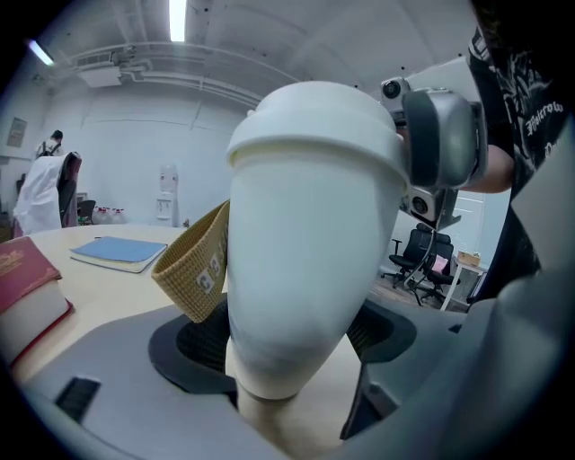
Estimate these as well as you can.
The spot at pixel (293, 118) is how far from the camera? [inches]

1.9

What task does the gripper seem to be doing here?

Grasping a white cup

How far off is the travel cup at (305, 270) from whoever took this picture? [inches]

2.3

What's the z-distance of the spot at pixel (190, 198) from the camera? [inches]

85.5

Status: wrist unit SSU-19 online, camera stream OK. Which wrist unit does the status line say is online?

SSU-19

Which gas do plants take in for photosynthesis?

Carbon dioxide

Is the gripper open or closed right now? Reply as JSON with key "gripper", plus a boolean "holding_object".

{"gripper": "closed", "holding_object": true}

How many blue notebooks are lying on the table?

There is one blue notebook on the table.

